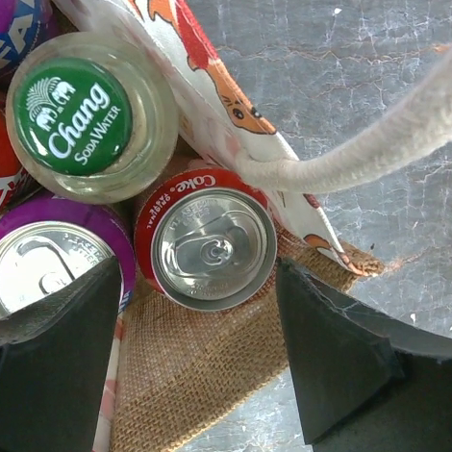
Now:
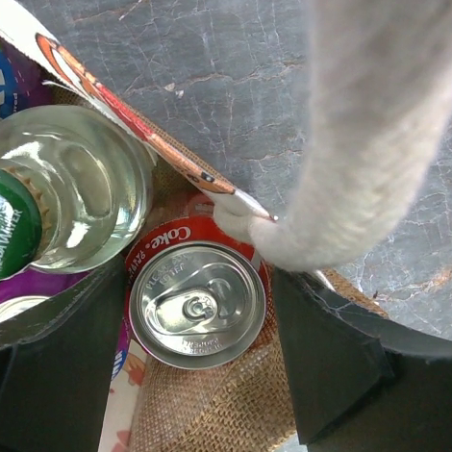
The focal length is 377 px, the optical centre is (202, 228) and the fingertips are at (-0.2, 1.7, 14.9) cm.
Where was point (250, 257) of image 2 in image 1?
[266, 207]
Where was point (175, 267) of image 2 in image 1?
[199, 211]
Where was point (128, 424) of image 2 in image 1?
[114, 374]
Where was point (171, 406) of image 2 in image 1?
[161, 356]
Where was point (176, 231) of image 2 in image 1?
[201, 178]
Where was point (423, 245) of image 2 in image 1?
[384, 234]
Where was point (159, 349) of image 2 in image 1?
[171, 291]
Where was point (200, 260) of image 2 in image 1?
[223, 206]
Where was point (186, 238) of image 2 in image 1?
[211, 185]
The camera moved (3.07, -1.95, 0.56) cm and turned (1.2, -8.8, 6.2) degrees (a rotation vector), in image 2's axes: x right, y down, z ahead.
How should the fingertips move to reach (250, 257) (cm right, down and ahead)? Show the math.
Same point in image 1: (266, 207)
Lens distortion: small
With the camera's turn undone = (266, 207) rotated by (-1.2, 8.8, -6.2) degrees = (325, 204)
Disparity in x = 325 - 250 = 75 px
Pixels from centre = 325 - 202 = 123 px
Depth = (focal length * move right - pixels from centre * move ahead) / disparity = (377 * 3.07 - 123 * 0.56) / 75 = (1157.39 - 68.88) / 75 = 1088.51 / 75 = 14.5 cm
Right of the camera = (x - centre x) * depth / focal length = (250 - 202) * 14.5 / 377 = 1.8 cm
Down from the camera = (y - centre y) * depth / focal length = (257 - 228) * 14.5 / 377 = 1.1 cm
From the fingertips = (right, down, depth) - fingertips = (1.8, 1.1, 14.5) - (-0.2, 1.7, 14.9) = (2.0, -0.6, -0.4) cm
Would the fingertips close on that exact spot? maybe
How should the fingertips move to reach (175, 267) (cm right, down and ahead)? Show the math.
Same point in image 1: (199, 211)
Lens distortion: small
With the camera's turn undone = (199, 211) rotated by (-1.2, 8.8, -6.2) degrees = (256, 216)
Disparity in x = 256 - 175 = 81 px
Pixels from centre = 256 - 202 = 54 px
Depth = (focal length * move right - pixels from centre * move ahead) / disparity = (377 * 3.07 - 54 * 0.56) / 81 = (1157.39 - 30.24) / 81 = 1127.15 / 81 = 13.9 cm
Right of the camera = (x - centre x) * depth / focal length = (175 - 202) * 13.9 / 377 = -1.0 cm
Down from the camera = (y - centre y) * depth / focal length = (267 - 228) * 13.9 / 377 = 1.4 cm
From the fingertips = (right, down, depth) - fingertips = (-1.0, 1.4, 13.9) - (-0.2, 1.7, 14.9) = (-0.8, -0.3, -1.0) cm
Would the fingertips close on that exact spot? yes
